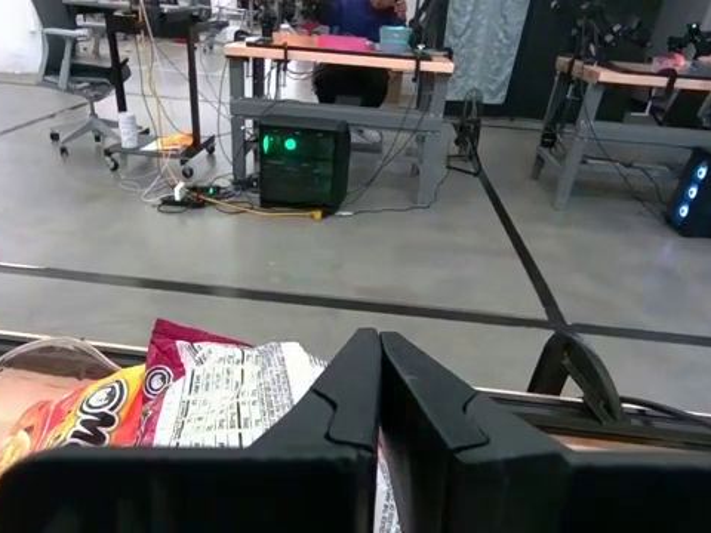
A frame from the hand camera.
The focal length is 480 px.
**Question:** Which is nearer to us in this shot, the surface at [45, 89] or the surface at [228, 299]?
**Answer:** The surface at [228, 299] is closer to the camera.

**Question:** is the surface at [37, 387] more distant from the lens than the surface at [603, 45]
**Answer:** No.

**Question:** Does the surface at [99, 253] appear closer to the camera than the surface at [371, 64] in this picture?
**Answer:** Yes.

